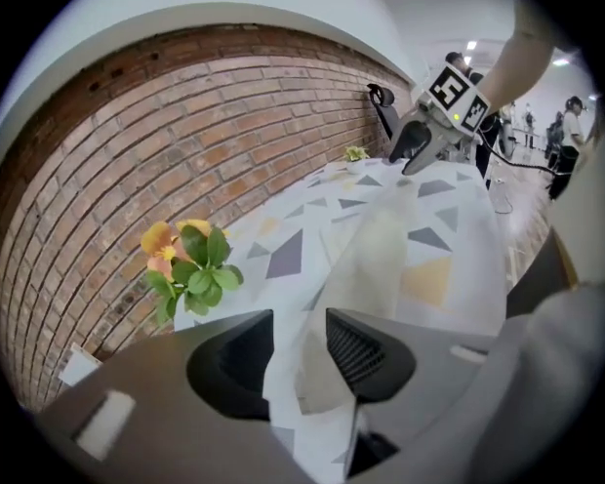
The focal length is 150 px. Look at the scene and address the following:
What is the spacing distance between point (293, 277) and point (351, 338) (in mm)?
139

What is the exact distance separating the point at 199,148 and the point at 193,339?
0.483 metres

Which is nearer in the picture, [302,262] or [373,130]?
[302,262]

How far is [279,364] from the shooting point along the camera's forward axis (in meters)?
0.125

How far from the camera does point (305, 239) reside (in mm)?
271

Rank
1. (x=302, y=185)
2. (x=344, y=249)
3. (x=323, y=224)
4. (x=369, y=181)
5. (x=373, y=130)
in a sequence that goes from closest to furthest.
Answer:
(x=344, y=249)
(x=323, y=224)
(x=369, y=181)
(x=302, y=185)
(x=373, y=130)

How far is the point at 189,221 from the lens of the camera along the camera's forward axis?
0.146 m

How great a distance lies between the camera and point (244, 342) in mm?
79

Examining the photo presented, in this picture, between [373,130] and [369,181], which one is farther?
[373,130]

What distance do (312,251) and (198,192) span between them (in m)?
0.384

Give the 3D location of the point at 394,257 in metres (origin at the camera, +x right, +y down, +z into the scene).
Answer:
(0.122, 0.020, 0.175)

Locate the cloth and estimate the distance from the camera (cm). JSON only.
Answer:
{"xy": [378, 245], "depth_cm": 20.1}

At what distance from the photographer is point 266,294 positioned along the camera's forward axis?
0.666ft

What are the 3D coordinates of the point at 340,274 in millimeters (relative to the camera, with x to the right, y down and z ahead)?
(49, 43, 187)

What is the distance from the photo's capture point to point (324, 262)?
212 millimetres

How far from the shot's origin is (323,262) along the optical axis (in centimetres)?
21.3

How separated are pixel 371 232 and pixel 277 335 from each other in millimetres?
199

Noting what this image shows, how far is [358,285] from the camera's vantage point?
0.166m
